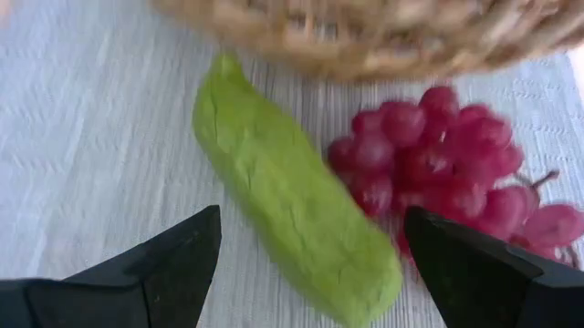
[request] The long green pear located at (284, 190) sideways from the fingers: how far (centimeters)? Return JSON. Use signs: + is right.
[reply] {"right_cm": -1.3}
